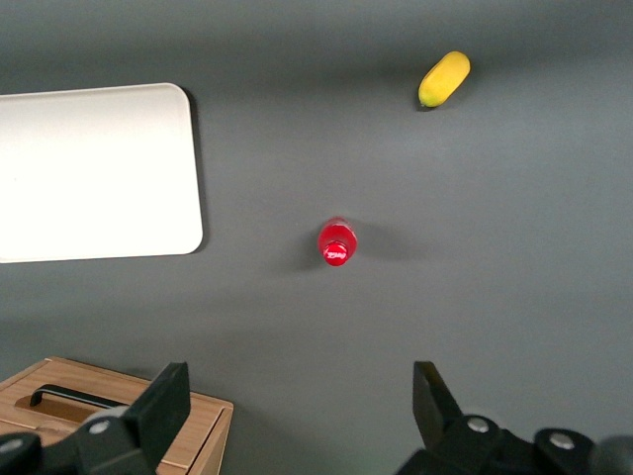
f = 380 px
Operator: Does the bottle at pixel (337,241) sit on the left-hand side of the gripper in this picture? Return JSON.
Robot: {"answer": false}
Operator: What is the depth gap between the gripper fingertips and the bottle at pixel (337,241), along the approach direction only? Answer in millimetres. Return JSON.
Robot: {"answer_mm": 285}
